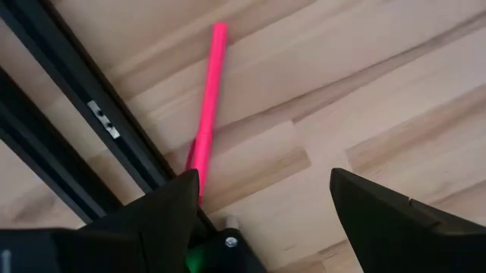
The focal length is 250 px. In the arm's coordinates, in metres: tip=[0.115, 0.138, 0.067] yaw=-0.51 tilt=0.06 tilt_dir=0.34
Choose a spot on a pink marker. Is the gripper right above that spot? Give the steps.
Pink marker: pixel (209, 114)
Going straight down, the gripper lands at: (253, 130)
Offset right in the picture ≈ -0.033 m
Offset up in the picture ≈ 0.015 m
Picture right, in the arm's axes = (cos(yaw), sin(yaw)) = (cos(-0.51), sin(-0.51)) = (0.873, -0.488)
Picture up, in the arm's axes = (-sin(yaw), cos(yaw)) = (0.488, 0.873)
Move = offset right · picture right + offset up · picture up = -0.033 · (0.873, -0.488) + 0.015 · (0.488, 0.873) = (-0.021, 0.029) m
Goal = tip + move = (0.115, 0.138) + (-0.021, 0.029) = (0.094, 0.167) m
Length of the move = √((-0.021)² + 0.029²) = 0.036 m
Lined up (within 0.02 m)? 0.036 ≥ 0.02, so no
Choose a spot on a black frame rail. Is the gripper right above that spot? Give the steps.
Black frame rail: pixel (96, 94)
Going straight down, the gripper lands at: (253, 130)
Offset right in the picture ≈ -0.107 m
Offset up in the picture ≈ 0.031 m
Picture right, in the arm's axes = (cos(yaw), sin(yaw)) = (cos(-0.51), sin(-0.51)) = (0.873, -0.488)
Picture up, in the arm's axes = (-sin(yaw), cos(yaw)) = (0.488, 0.873)
Move = offset right · picture right + offset up · picture up = -0.107 · (0.873, -0.488) + 0.031 · (0.488, 0.873) = (-0.078, 0.079) m
Goal = tip + move = (0.115, 0.138) + (-0.078, 0.079) = (0.037, 0.217) m
Length of the move = √((-0.078)² + 0.079²) = 0.111 m
Lined up (within 0.02 m)? 0.111 ≥ 0.02, so no
